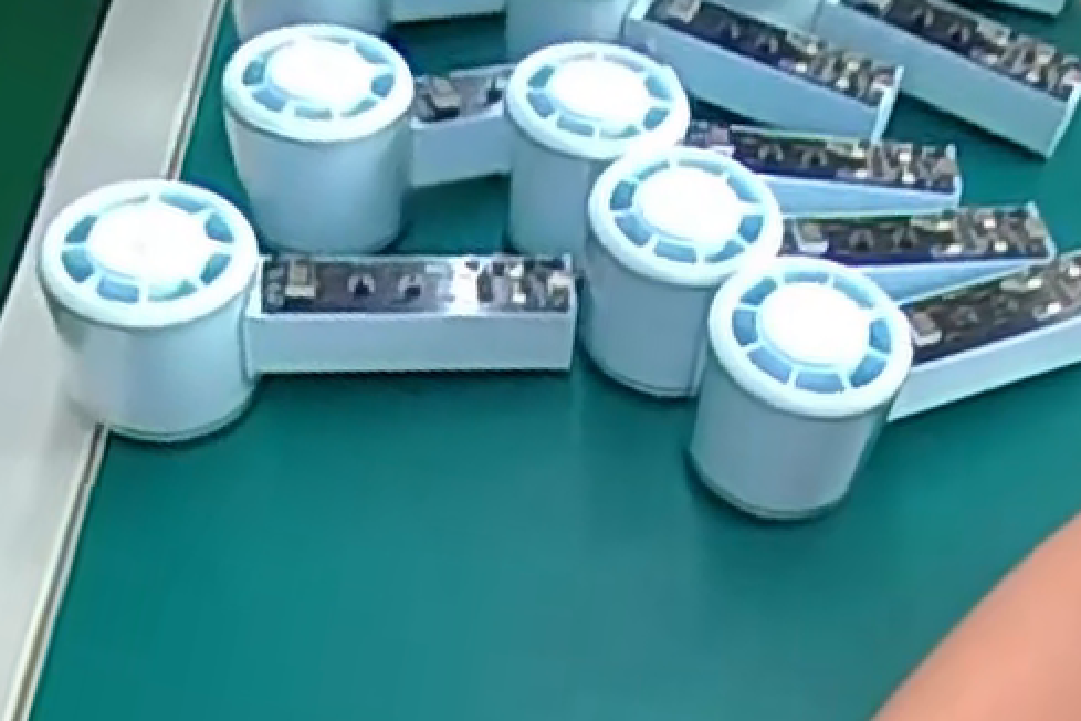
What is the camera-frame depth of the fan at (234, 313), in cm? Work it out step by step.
Edges: (63, 362), (573, 268)
True size across the line of sight ~ 16.1 cm
Size in the image = sqrt((573 - 63)**2 + (362 - 268)**2) = 519 px
Focal length ~ 1550 px
Depth = focal length * true size / size in the image = 1550 * 16.1 / 519 = 48.1 cm
